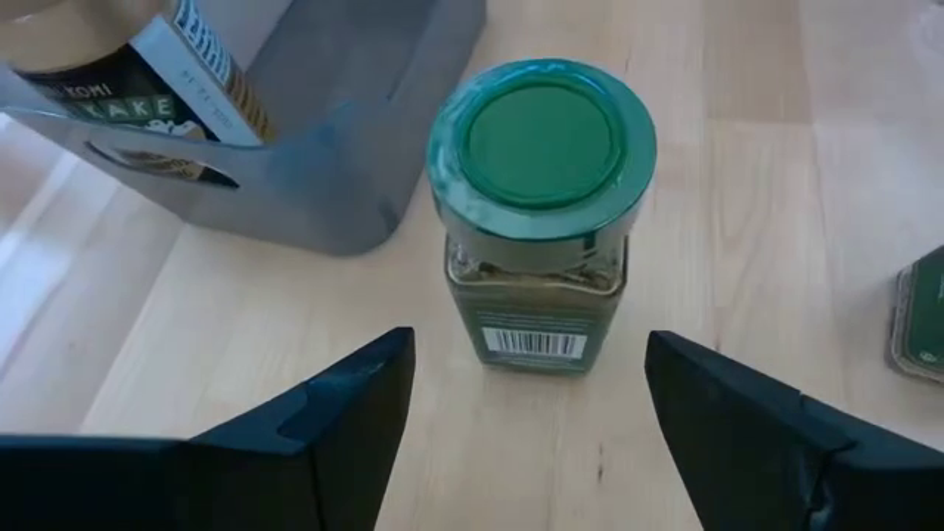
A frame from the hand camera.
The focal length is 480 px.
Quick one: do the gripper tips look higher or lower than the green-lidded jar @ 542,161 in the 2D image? lower
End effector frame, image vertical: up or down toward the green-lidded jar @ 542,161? up
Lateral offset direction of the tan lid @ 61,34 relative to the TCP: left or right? left
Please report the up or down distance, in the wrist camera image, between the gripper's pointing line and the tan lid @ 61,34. up 7.2cm
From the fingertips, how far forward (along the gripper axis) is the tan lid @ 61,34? roughly 4.8cm
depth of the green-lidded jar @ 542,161 roughly 8.6cm
